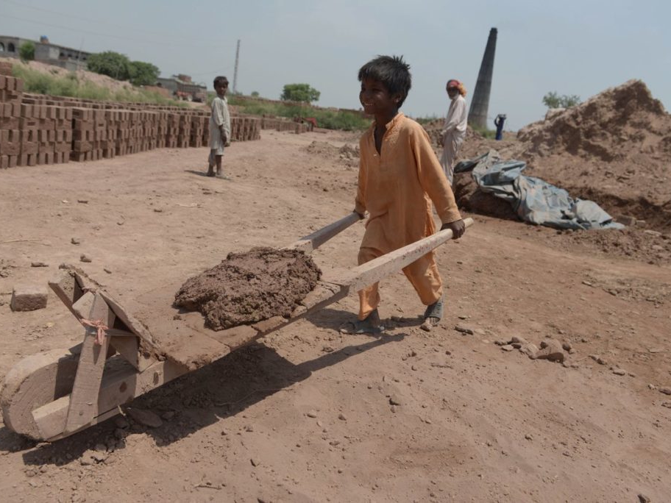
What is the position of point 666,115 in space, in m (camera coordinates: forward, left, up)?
(10.60, -6.18, 2.54)

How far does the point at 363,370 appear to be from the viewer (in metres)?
3.34

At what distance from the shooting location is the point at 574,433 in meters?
3.01

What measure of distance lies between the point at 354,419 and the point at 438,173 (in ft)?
5.13

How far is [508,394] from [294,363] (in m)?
1.26

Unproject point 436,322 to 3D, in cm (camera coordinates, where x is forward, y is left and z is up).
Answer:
(416, -74, -52)

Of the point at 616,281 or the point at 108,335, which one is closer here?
the point at 108,335

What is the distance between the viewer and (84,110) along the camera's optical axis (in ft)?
31.9

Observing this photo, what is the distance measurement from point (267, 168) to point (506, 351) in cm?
883

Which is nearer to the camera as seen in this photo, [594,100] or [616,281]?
[616,281]

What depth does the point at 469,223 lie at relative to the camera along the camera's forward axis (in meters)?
3.73

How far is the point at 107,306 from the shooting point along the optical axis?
6.78 feet

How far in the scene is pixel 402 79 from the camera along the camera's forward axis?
3.46 metres

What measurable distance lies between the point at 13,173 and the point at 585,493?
8.18 meters

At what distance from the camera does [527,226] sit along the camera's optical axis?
8762 mm

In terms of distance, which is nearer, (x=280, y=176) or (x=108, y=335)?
(x=108, y=335)

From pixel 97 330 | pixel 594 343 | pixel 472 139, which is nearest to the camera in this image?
pixel 97 330

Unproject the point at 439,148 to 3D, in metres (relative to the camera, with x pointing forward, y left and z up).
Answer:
(17.87, -3.28, 3.25)

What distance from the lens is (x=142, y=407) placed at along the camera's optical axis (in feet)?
8.74

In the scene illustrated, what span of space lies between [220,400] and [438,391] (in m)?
1.22

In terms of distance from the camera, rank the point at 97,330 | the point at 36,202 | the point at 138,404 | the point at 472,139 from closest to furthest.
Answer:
the point at 97,330, the point at 138,404, the point at 36,202, the point at 472,139

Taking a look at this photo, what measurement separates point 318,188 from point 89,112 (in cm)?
422

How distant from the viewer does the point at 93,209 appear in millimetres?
6006
